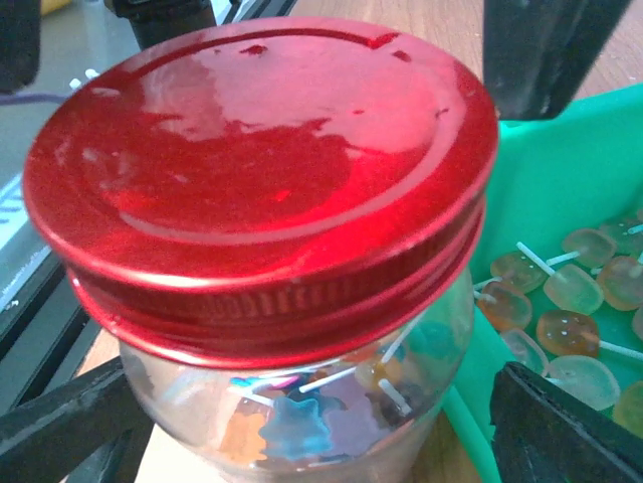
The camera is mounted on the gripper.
in-plane offset from the tool axis to the red lid - 0.8 centimeters to the left, 5.7 centimeters up
Cam view up-or-down from the gripper's centerline for the green plastic bin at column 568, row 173 - up
lateral gap from the jaws to the green plastic bin - 10.0 centimeters to the right
